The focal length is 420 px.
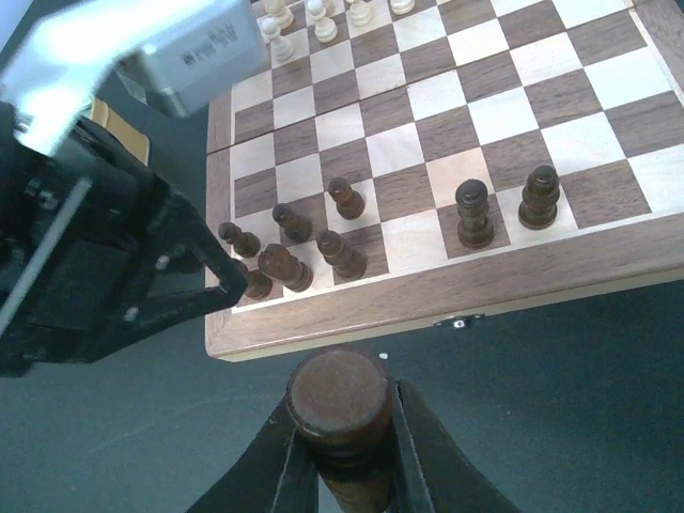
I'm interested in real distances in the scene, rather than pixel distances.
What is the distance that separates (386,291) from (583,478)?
0.391 feet

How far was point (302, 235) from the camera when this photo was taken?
9.42 inches

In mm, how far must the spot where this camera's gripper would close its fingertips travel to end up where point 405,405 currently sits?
23

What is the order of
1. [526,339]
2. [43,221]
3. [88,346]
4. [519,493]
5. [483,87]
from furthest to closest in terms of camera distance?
[483,87] > [526,339] > [519,493] > [88,346] > [43,221]

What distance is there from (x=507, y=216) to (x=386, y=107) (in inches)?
4.04

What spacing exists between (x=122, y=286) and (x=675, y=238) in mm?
222

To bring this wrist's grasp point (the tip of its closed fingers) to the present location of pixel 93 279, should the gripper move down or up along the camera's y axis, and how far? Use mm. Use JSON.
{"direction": "up", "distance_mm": 27}

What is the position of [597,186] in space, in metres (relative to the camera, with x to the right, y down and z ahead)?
(0.124, -0.034, 0.197)

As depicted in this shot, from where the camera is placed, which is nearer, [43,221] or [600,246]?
[43,221]

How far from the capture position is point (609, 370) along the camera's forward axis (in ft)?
0.624

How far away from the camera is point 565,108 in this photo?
21.6 cm

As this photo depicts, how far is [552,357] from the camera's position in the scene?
20.0cm

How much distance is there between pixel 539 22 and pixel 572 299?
0.161m

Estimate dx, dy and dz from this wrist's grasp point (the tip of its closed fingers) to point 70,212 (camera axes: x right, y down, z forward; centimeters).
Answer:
(-6.8, -4.4, 0.6)

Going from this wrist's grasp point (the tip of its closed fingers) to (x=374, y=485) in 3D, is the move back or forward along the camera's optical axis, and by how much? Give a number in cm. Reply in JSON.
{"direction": "back", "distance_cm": 2.1}

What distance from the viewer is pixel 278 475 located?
5.5cm

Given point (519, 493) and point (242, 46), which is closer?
point (242, 46)

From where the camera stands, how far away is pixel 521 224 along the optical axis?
204 mm

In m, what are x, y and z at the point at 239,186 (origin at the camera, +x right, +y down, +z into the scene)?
(-0.064, -0.047, 0.276)

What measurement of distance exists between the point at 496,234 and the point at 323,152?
0.117m

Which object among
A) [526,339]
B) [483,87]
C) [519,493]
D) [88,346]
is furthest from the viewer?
[483,87]

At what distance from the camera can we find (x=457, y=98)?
0.791 feet

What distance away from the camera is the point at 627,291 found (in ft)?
0.653

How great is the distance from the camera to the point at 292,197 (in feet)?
0.845

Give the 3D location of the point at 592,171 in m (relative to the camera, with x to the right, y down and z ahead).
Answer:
(0.123, -0.042, 0.201)

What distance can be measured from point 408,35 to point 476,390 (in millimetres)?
222

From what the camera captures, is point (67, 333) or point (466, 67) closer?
point (67, 333)
